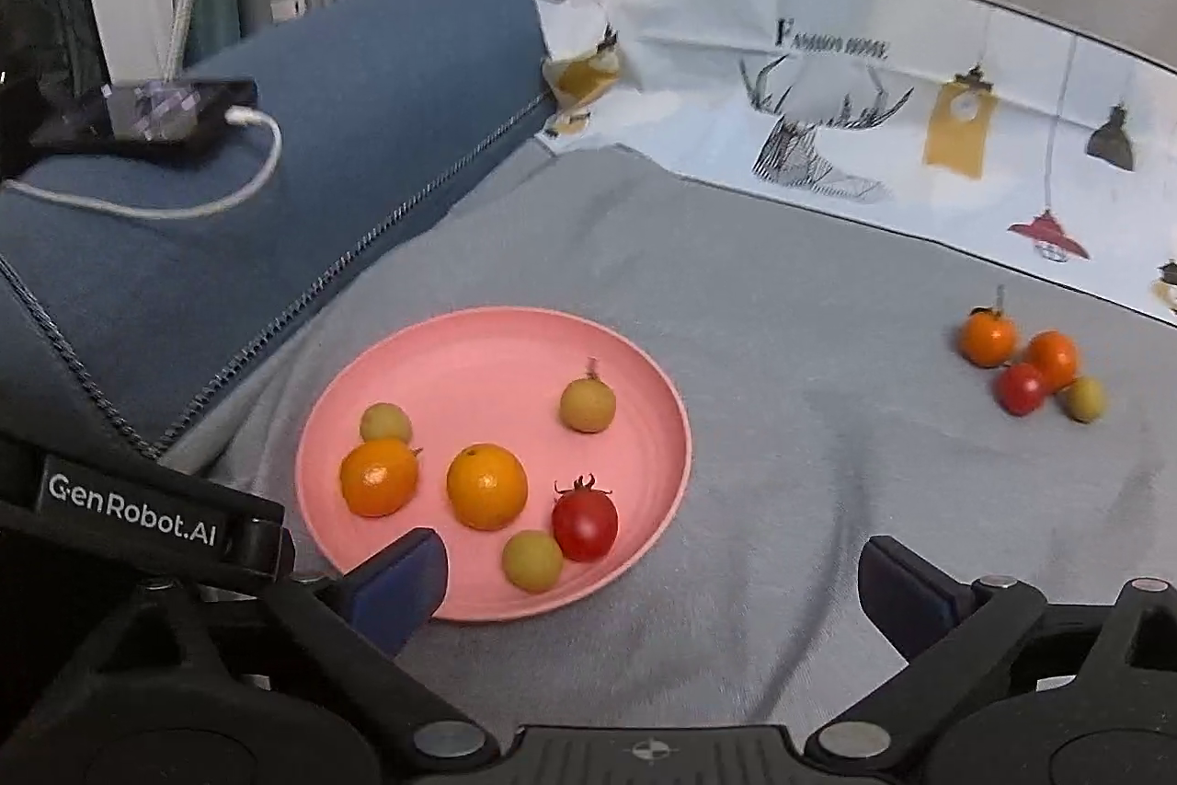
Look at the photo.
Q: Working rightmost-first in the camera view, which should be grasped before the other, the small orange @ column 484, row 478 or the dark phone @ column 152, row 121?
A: the small orange
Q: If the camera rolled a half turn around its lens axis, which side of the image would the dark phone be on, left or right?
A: right
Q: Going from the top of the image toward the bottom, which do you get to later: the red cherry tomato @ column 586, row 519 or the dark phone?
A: the red cherry tomato
